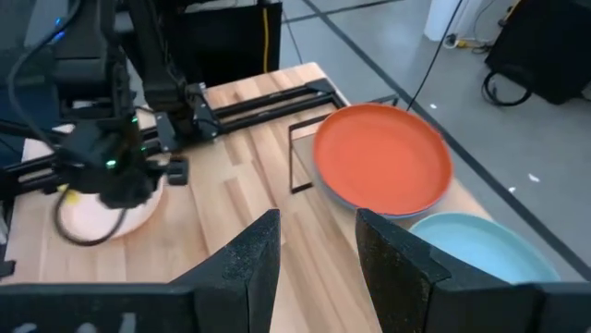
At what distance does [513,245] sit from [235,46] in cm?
150.7

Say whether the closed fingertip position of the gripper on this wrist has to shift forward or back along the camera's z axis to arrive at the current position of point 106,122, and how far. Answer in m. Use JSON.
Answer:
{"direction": "forward", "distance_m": 0.246}

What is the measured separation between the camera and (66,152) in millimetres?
328

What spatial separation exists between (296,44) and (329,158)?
2.42 meters

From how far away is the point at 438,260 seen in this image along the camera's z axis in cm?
6.7

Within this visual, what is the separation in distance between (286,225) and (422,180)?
26.1cm

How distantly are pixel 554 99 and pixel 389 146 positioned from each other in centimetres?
234.1

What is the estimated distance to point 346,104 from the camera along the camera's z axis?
765 millimetres

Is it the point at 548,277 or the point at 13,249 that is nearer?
the point at 548,277

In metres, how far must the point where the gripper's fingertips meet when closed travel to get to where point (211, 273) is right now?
0.06

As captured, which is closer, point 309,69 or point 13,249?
point 13,249

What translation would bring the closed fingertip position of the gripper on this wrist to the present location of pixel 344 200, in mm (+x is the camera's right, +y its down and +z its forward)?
(56, 22, 276)

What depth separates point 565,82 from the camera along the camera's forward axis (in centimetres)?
195.3

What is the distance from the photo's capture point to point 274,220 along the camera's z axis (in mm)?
94

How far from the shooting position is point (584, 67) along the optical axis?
1.84 metres

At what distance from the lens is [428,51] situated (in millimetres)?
2558

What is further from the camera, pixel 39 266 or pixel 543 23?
pixel 543 23

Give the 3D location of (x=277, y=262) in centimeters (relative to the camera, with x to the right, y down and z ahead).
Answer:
(-0.5, 2.9, 9.3)

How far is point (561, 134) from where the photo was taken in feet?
6.21

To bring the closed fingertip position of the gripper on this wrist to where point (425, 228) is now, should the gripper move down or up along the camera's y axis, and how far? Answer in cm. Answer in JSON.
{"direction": "down", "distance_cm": 5.7}

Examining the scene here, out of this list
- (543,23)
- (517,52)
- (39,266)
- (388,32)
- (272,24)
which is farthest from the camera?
(388,32)

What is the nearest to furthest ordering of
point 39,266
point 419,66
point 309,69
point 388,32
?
1. point 39,266
2. point 309,69
3. point 419,66
4. point 388,32

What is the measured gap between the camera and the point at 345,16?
115.50 inches

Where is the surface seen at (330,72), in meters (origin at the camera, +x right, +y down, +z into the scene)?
(0.293, -0.755, 2.357)

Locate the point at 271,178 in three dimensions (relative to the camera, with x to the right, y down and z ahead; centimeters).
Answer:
(-4.7, 2.0, 63.7)

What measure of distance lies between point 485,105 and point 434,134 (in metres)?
2.03

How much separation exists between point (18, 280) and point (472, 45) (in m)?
3.11
